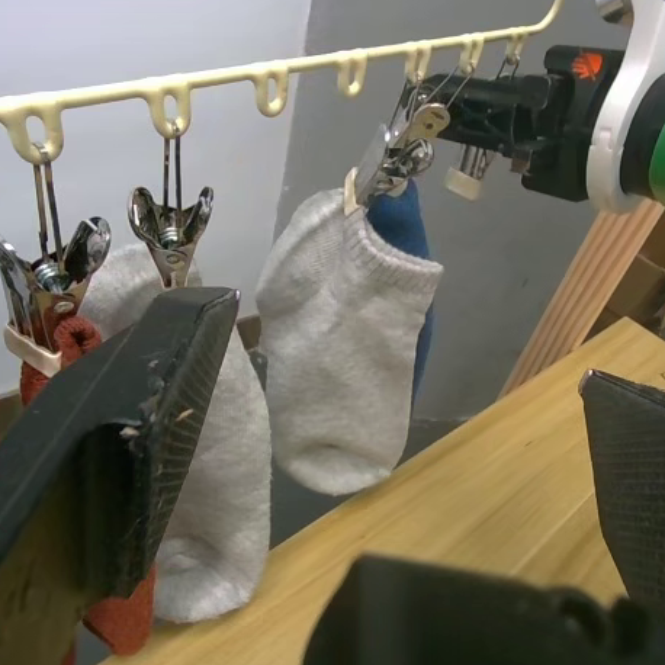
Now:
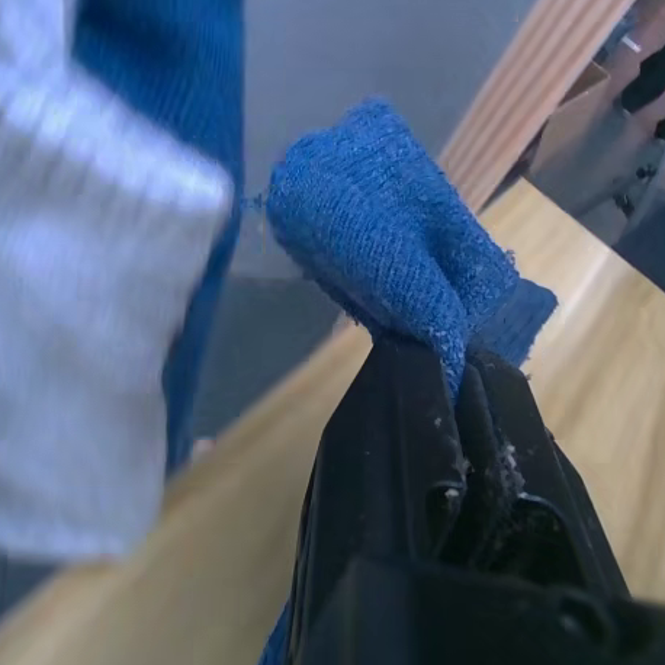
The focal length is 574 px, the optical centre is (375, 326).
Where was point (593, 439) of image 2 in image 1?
out of view
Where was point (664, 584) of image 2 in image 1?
out of view
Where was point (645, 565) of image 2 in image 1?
out of view
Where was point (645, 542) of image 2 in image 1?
out of view
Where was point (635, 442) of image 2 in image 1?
out of view
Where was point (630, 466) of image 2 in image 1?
out of view
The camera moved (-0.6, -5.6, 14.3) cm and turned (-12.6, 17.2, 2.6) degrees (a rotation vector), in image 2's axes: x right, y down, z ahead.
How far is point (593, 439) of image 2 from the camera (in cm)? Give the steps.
In image 1: out of view, so can't triangulate
Depth by eye ≈ 28.3 cm
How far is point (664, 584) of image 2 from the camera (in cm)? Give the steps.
In image 1: out of view, so can't triangulate
Depth by eye ≈ 24.5 cm
